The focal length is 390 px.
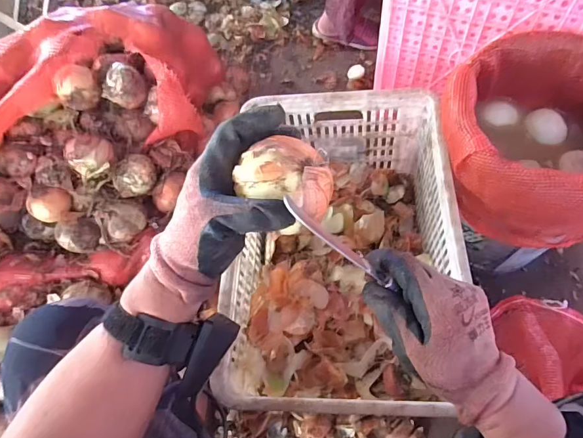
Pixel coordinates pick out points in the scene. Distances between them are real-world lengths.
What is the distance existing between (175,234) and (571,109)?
0.727 metres

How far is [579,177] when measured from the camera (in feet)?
1.612

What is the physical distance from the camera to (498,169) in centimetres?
51.6

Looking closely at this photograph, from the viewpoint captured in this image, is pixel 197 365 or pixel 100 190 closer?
pixel 197 365

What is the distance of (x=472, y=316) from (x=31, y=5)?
1558 millimetres

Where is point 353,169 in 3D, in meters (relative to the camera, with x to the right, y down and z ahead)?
(0.141, -0.110, 0.878)

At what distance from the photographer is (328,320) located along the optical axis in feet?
2.196

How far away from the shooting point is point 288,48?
1161 mm

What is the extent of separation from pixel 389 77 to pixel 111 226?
65.7 cm

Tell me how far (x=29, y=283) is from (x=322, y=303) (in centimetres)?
52.7

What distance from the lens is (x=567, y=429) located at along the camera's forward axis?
27.7 cm

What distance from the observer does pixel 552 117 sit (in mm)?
670

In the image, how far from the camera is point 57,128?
0.792 metres

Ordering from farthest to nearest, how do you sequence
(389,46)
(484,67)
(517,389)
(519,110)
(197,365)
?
(389,46) > (519,110) > (484,67) > (197,365) > (517,389)

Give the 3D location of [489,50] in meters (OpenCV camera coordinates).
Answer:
(0.311, -0.264, 0.605)

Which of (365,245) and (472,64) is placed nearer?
(472,64)

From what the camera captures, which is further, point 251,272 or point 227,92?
point 227,92

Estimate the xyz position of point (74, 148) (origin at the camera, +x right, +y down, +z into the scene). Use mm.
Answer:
(-391, -127, 733)

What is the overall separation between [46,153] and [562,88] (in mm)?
941

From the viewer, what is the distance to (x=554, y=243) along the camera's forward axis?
0.623m

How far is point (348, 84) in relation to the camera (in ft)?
3.633

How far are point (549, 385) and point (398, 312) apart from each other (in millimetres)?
565

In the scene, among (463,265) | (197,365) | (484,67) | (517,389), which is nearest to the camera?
(517,389)
